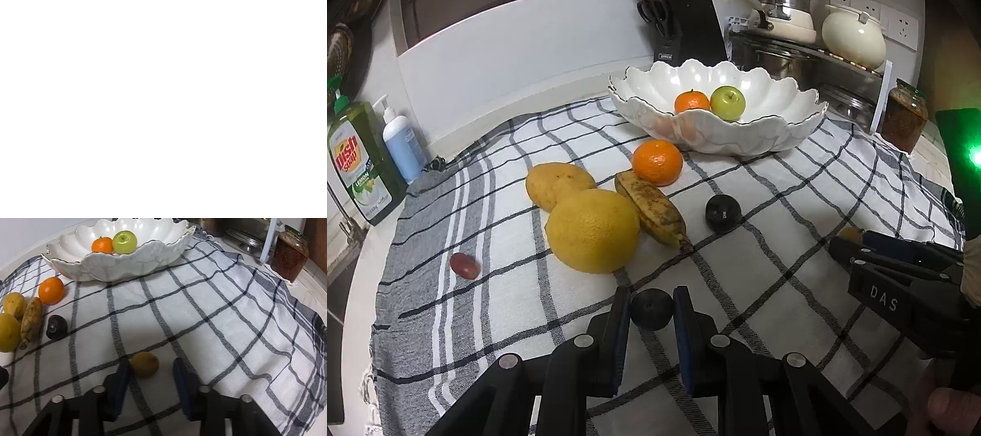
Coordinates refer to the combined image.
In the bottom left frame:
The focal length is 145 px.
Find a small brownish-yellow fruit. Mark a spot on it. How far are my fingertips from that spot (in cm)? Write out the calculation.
Where the fingertips would meet: at (152, 364), depth ≈ 12.9 cm
Small brownish-yellow fruit: at (145, 364), depth ≈ 11.5 cm
Forward = object depth − fingertip depth = 11.5 − 12.9 = -1.4 cm
Right of the fingertips ≈ -0.6 cm
Down from the fingertips ≈ -0.3 cm
Total distance = √(forward² + right² + down²) = √((-1.4)² + (-0.6)² + (-0.3)²) = 1.6 cm
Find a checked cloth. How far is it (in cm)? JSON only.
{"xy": [196, 315], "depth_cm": 17.0}
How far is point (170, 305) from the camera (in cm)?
18.0
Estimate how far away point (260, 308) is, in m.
0.175
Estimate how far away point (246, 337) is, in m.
0.147
